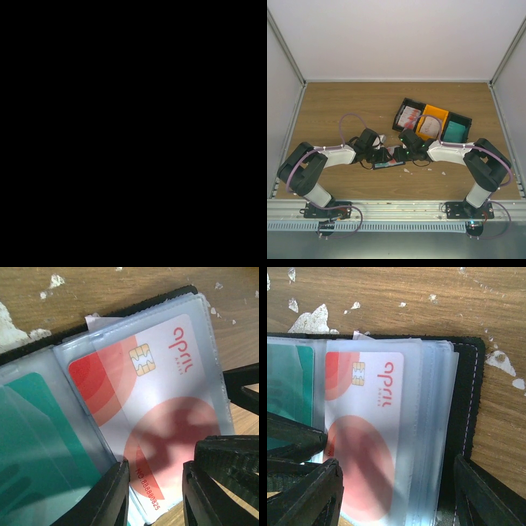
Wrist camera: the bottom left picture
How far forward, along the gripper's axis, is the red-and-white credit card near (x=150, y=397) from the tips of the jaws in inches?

0.5 inches

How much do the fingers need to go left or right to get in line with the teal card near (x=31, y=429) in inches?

left: 1.6 inches

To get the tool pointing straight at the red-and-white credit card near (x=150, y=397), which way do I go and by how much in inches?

left: 0.1 inches; up: 1.3 inches

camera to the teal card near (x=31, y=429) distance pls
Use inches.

2.7 inches

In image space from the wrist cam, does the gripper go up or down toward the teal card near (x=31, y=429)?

up

